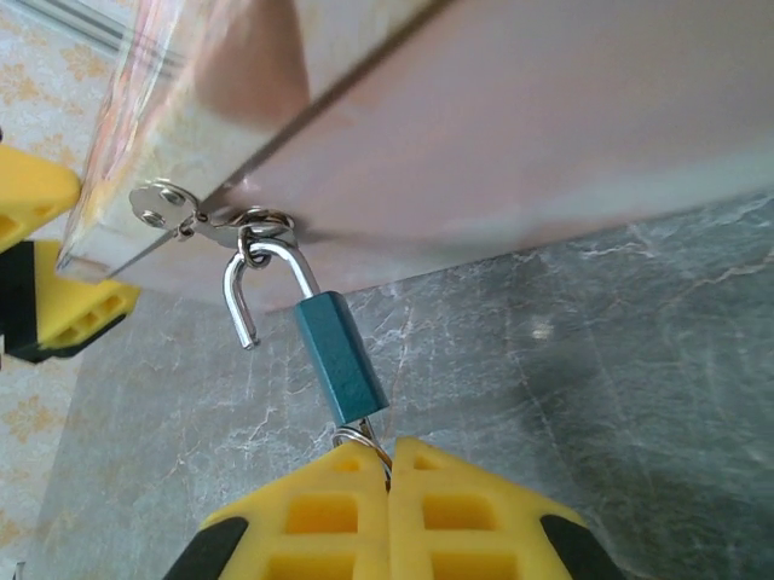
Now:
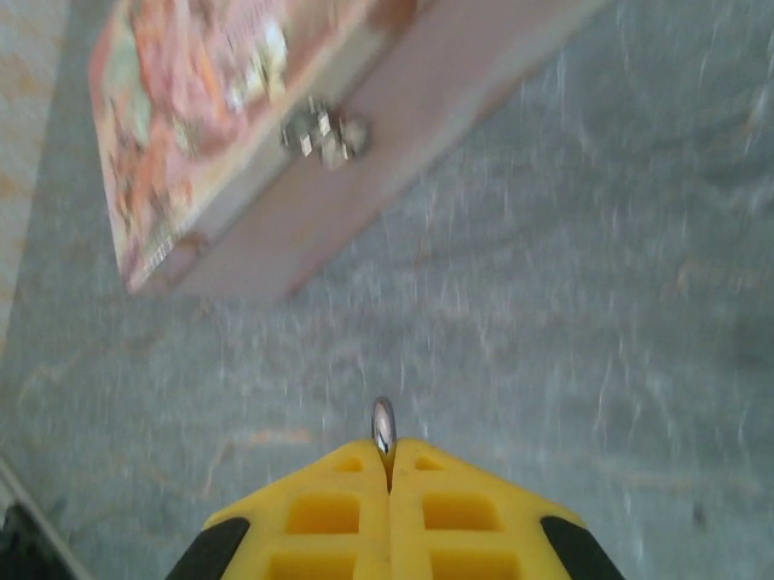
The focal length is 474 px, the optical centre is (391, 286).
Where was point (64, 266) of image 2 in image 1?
[97, 396]
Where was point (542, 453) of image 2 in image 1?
out of view
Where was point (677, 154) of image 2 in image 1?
out of view
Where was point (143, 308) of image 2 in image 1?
[137, 453]
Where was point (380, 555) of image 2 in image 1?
on the gripper
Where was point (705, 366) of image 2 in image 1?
out of view
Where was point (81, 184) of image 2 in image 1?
hidden
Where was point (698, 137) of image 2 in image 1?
out of view
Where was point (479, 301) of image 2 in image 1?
hidden
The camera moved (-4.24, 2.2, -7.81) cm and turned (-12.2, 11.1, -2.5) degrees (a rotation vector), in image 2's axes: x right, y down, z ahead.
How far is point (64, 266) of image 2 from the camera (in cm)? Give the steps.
Match in image 1: (97, 396)
Lens distortion: small
Without the rotation = (97, 396) rotated by (12.2, -11.1, 2.5) degrees = (-42, 285)
Shift in x = -42 − 64 = -106 px
Pixels from centre = -42 − 391 = -433 px
Depth = (focal length × move right − pixels from centre × move ahead) / shift = (474 × (-4.24) − (-433) × (-7.81)) / (-106) = (-2009.76 − 3381.73) / (-106) = -5391.49 / (-106) = 50.9 cm
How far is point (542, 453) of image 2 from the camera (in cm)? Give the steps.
Match in image 1: out of view, so can't triangulate
Depth by eye ≈ 17.8 cm
